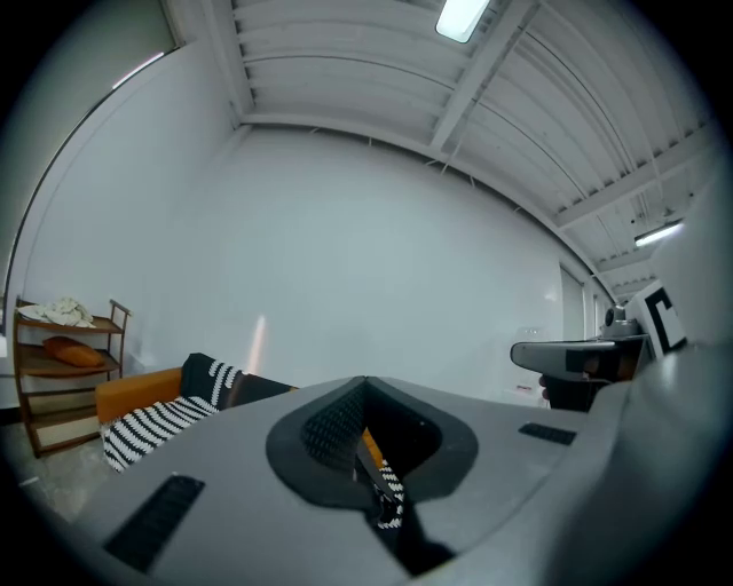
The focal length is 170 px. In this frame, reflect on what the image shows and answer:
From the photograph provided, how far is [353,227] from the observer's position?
1.168 meters

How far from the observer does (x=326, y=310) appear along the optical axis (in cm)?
103.4

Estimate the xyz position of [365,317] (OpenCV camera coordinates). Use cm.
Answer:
(-0.1, 15.8, 106.6)

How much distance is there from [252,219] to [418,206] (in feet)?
4.190

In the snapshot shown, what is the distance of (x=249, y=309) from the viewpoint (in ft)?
3.112

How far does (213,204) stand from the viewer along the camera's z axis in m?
1.010

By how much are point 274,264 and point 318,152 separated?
109.3 cm

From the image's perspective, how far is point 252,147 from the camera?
1161 millimetres

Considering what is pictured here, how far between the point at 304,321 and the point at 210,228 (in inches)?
39.78

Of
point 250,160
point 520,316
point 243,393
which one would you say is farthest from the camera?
point 520,316

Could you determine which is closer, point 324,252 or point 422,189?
point 324,252

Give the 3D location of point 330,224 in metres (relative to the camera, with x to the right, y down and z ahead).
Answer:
(-0.246, -0.468, 1.141)

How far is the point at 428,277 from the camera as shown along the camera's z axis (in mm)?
1196

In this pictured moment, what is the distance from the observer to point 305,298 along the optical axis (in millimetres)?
1024

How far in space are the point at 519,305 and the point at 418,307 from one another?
1.115 m

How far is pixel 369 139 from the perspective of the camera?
53.53 inches

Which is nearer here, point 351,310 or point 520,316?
point 351,310

